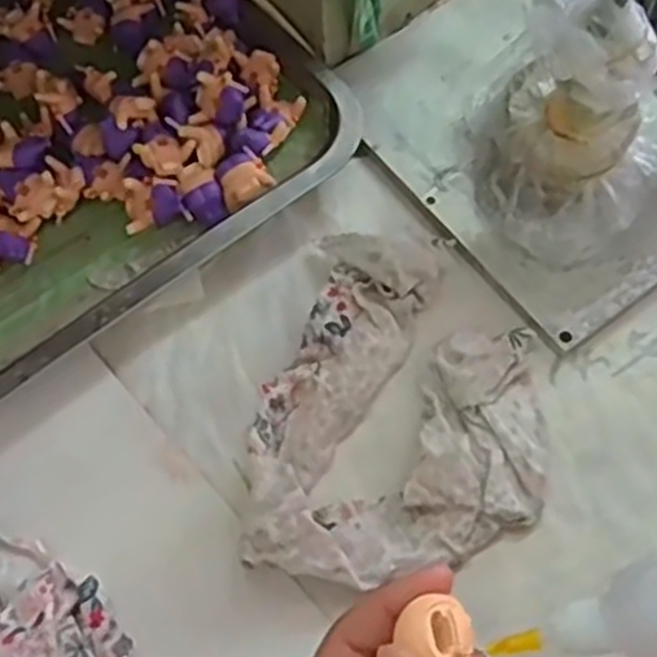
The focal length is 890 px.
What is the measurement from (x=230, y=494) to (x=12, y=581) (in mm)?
93

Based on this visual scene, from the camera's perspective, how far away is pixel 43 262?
431 mm

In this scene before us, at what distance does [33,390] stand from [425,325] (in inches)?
7.25

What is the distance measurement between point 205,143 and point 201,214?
36 millimetres

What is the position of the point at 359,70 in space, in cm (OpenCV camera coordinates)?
(1.7, -14.4, 48.8)

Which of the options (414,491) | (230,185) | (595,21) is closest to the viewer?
(595,21)

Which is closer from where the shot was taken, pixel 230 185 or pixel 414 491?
pixel 414 491

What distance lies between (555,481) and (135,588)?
18.4cm

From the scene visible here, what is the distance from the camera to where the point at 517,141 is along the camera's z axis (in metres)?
0.41

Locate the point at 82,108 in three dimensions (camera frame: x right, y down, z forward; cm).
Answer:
(-13.0, -11.6, 46.3)

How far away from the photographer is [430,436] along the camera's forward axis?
1.291 feet

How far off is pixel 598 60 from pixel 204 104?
7.63 inches

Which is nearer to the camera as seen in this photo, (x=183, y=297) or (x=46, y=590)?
(x=46, y=590)

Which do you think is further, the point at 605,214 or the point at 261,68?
the point at 261,68

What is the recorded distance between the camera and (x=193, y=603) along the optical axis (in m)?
0.38

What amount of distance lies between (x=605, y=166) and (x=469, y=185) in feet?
0.22

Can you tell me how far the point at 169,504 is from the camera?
392mm

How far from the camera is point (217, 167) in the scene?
0.43 m

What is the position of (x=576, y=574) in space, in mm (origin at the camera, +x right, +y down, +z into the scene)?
(103, 102, 378)

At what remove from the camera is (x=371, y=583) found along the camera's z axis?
0.36 metres

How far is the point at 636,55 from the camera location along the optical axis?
0.35 metres

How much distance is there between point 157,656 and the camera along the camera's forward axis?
366mm

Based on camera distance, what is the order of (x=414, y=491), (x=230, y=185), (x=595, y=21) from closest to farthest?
(x=595, y=21) → (x=414, y=491) → (x=230, y=185)
